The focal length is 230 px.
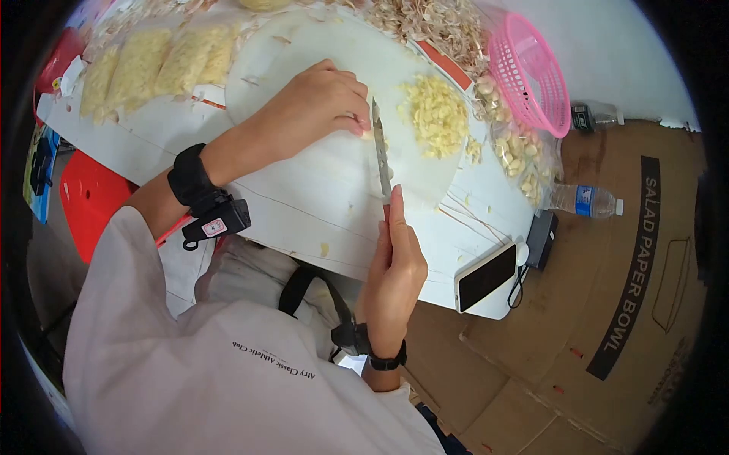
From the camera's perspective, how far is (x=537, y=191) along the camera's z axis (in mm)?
368

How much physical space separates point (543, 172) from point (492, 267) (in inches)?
9.76

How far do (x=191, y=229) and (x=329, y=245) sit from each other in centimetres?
15.4

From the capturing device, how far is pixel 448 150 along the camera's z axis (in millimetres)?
291

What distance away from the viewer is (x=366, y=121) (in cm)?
21.1

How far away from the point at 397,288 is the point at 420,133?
0.19m

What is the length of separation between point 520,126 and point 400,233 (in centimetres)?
34.8

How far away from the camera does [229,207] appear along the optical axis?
0.603ft

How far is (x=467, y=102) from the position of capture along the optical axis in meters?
0.30

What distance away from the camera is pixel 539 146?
1.059ft

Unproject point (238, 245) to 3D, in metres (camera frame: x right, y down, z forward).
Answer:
(-0.203, 0.030, 0.358)

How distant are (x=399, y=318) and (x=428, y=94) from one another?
0.28m

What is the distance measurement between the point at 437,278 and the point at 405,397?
19.9 cm

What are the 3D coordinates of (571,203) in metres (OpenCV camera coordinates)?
(0.457, -0.051, 0.341)

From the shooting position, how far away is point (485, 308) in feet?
1.44

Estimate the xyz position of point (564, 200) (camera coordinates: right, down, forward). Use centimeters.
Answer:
(46.2, -6.1, 36.6)

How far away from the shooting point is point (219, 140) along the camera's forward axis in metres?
0.17

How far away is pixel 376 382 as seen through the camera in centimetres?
28.7
